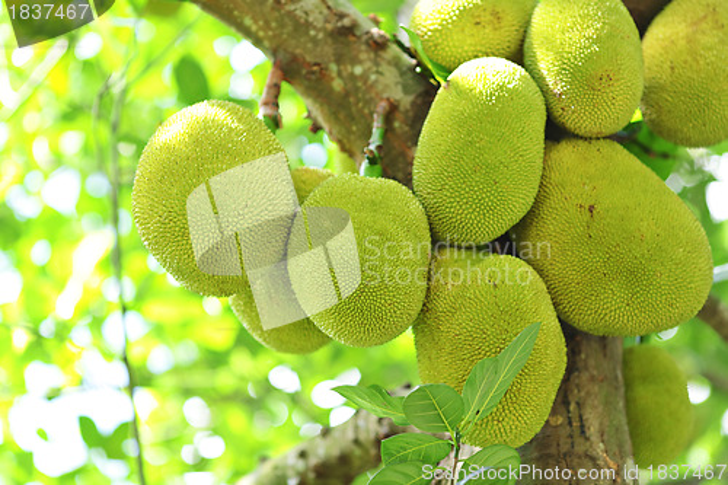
What is the depth value of the small branch stub @ 376,140? (Unit: m)
Answer: Approximately 1.51 m.
How far is the jackfruit @ 485,331 away from the green leaf @ 497,376? (Unit: m)
Answer: Approximately 0.16 m.
Calculate the distance from the small branch stub @ 376,140 to point 543,187. (Unit: m)
Answer: Approximately 0.26 m.
Which of the green leaf @ 497,376 and point 543,187 is the camera farther from?
Answer: Point 543,187.
distance camera the jackfruit @ 485,331
(Unit: m)
Answer: Approximately 1.37 m.
For this image, determine the depth of point 635,200. (Unit: m)
Answer: Approximately 1.46 m.
